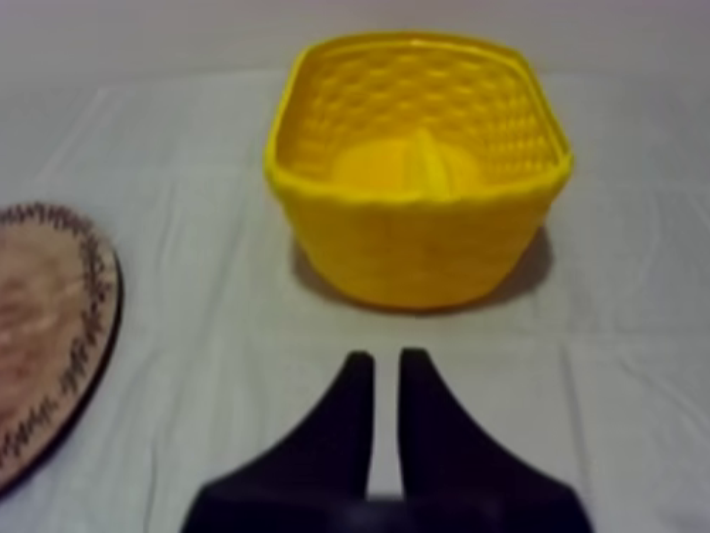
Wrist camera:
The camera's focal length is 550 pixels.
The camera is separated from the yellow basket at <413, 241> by 29.7 centimeters.
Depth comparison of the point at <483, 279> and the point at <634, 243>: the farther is the point at <634, 243>.
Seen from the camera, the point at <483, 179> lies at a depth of 43.9 centimeters.
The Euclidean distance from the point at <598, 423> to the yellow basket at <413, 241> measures 15.4 centimeters.
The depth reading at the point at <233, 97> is 56.5 centimeters.
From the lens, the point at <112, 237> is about 42.2 centimeters away.
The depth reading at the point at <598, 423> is 29.3 centimeters.
